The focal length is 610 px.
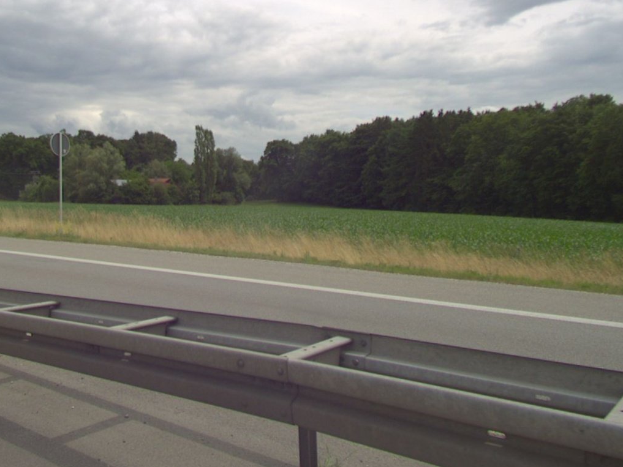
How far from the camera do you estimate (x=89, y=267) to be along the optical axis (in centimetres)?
1168

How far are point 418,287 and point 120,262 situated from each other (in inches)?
238

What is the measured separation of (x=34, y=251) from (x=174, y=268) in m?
4.99

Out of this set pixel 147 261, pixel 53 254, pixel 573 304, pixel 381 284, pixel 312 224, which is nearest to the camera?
pixel 573 304

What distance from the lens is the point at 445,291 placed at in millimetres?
9974

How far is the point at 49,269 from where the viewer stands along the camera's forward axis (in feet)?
35.8

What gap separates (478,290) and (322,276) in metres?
2.60

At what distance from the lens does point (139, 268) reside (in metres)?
11.5

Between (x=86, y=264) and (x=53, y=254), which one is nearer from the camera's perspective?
(x=86, y=264)

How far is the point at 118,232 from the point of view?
34.8m

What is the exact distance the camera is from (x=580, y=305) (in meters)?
9.00

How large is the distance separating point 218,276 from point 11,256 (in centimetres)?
568

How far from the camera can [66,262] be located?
1216 cm

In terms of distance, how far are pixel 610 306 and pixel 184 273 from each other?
252 inches

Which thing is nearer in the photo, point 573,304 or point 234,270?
point 573,304

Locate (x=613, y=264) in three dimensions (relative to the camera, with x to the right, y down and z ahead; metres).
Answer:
(10.59, 0.96, 24.67)

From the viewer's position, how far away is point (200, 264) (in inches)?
501

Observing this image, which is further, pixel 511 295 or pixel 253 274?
pixel 253 274

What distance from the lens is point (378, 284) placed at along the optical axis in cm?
1023

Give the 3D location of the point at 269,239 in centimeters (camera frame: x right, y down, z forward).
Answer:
(-215, 30, 3073)

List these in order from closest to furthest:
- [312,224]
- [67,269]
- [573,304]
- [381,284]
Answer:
[573,304] → [381,284] → [67,269] → [312,224]

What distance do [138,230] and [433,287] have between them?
2595 centimetres

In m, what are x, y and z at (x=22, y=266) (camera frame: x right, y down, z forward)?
(-5.63, 0.68, 11.30)
